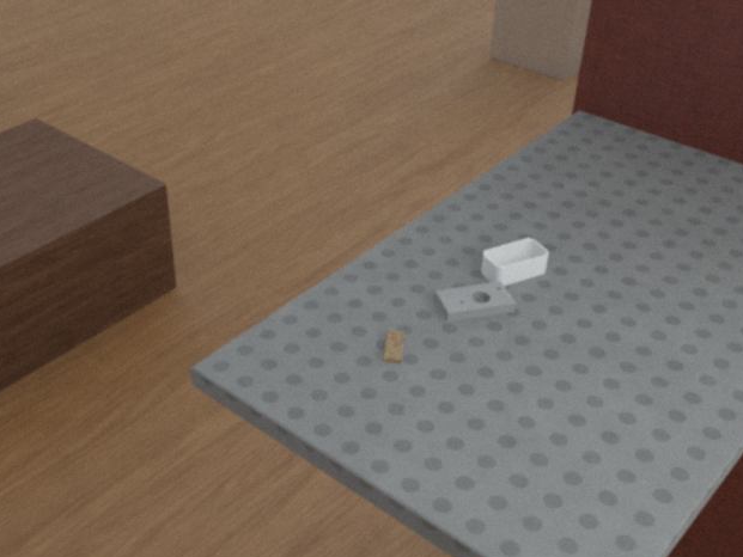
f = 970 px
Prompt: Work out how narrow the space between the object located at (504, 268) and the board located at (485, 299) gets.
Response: ~0.7cm.

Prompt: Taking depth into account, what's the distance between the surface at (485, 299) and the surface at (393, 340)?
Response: ~14.5cm.

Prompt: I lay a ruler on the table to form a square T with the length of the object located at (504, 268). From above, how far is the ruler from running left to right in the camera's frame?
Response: ~60 degrees.

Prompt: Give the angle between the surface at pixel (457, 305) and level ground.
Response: ~2 degrees.

